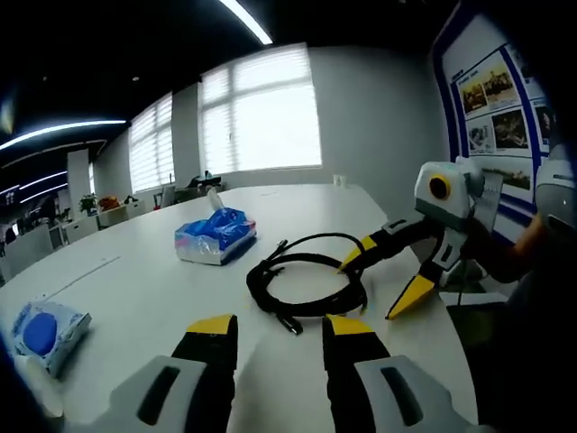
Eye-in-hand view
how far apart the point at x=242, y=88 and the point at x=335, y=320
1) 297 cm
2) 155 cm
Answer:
1
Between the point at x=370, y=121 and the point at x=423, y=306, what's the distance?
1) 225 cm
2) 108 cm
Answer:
1
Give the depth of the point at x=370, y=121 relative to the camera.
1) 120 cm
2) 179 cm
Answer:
2
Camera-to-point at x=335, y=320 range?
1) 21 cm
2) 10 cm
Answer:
2
